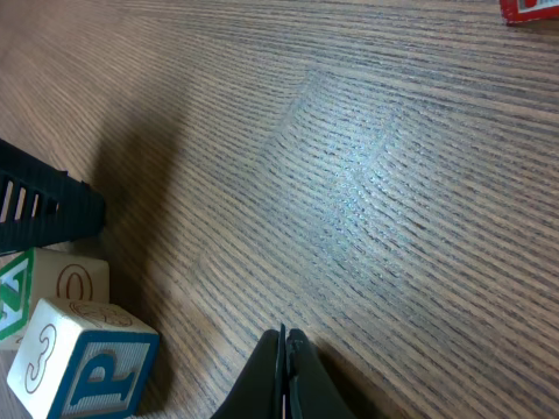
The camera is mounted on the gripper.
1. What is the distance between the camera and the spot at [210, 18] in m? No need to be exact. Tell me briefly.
Approximately 0.17 m.
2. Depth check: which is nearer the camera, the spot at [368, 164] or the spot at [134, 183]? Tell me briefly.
Closer: the spot at [368, 164]
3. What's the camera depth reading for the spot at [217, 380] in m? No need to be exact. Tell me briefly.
Maybe 0.11 m.
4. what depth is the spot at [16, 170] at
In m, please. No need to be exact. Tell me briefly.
0.13 m or so.
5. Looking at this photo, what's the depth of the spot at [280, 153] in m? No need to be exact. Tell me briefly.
The depth is 0.12 m.
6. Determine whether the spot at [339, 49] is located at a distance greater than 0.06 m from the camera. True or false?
true
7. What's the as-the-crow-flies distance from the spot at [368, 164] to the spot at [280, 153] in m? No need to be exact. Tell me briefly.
I'd say 0.03 m.
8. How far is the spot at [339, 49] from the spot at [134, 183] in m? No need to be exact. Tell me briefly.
That's roughly 0.10 m.
